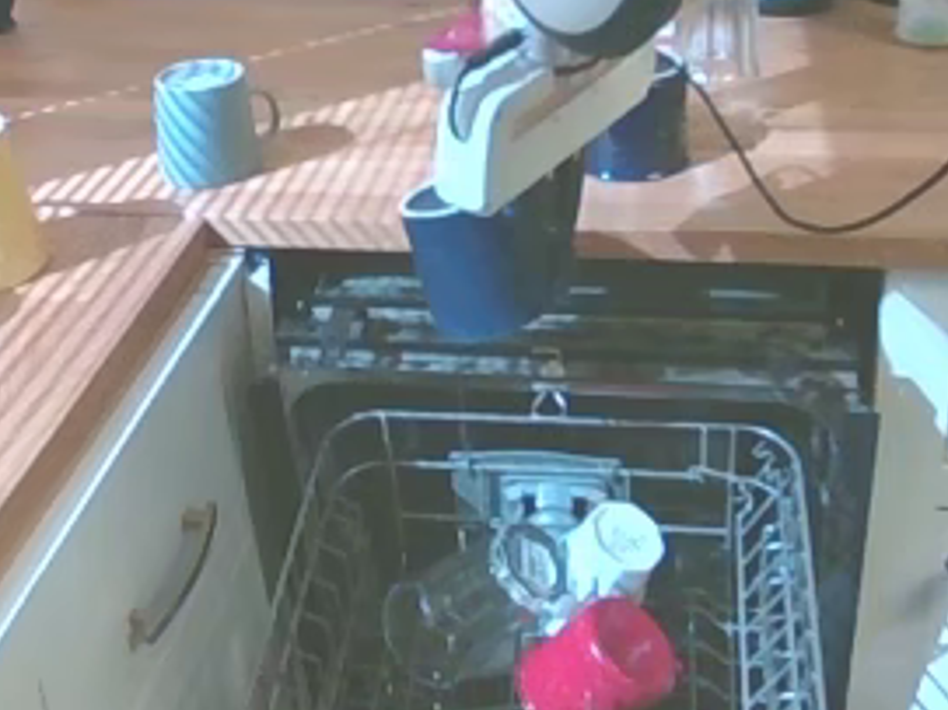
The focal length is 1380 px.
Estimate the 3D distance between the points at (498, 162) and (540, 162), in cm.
4.8
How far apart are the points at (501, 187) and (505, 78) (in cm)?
6.4
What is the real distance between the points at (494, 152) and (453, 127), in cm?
3.0
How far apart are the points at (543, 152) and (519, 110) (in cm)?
4.7
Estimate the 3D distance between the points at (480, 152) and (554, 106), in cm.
7.7
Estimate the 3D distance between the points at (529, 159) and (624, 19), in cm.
18.5
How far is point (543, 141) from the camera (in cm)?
83.1
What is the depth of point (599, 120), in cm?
87.9
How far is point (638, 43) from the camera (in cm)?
66.6
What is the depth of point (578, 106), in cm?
85.3
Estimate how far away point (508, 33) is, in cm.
80.3
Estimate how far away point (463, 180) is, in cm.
79.7
